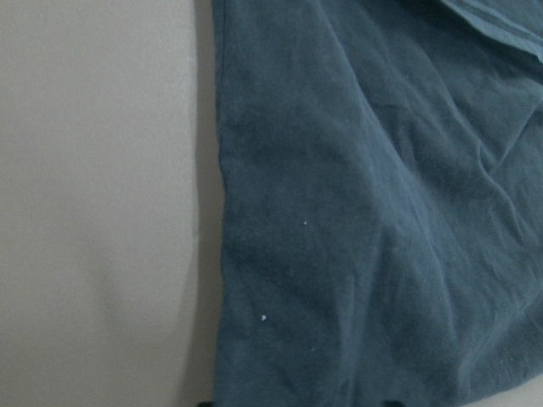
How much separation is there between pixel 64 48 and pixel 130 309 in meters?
0.106

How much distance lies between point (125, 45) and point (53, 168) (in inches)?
2.36

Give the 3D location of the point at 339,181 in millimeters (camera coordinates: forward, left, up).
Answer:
(179, -31, 11)

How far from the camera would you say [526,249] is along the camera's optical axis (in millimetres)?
256

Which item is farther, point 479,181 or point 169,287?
point 479,181

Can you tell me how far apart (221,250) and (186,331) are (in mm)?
35

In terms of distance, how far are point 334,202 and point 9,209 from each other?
0.418 feet

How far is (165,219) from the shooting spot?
0.161m

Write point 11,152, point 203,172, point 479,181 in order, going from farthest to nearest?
point 479,181 → point 203,172 → point 11,152

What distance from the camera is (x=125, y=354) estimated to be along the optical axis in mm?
150

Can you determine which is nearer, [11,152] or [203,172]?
[11,152]

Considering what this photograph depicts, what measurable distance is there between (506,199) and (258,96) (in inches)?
7.12

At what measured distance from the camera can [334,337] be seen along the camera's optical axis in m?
0.170

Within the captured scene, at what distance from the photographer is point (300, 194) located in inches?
6.91

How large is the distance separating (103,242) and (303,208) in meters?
0.083

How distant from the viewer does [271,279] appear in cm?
17.0

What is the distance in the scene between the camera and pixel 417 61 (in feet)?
0.791

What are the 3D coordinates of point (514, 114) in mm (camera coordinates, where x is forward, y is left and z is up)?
(274, -169, 63)

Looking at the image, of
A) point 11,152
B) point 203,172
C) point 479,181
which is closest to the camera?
point 11,152

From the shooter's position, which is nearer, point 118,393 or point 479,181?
point 118,393

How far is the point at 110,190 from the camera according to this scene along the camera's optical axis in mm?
155

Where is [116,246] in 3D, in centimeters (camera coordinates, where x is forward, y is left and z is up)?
(15.3, 6.0, -1.6)

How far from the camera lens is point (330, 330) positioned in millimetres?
170
